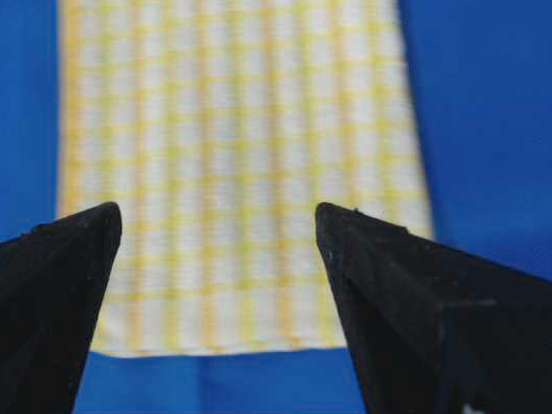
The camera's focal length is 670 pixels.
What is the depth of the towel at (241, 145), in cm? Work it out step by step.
Real size ≈ 13.9 cm
Endpoints: (62, 147), (417, 144)
Size in the image = √((417 − 62)² + (147 − 144)²) = 355 px
Depth = focal length × real size / size in the image = 670 × 13.9 / 355 = 26.2 cm
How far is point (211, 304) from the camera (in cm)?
24.8
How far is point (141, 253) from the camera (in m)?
0.26
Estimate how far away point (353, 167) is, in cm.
25.2
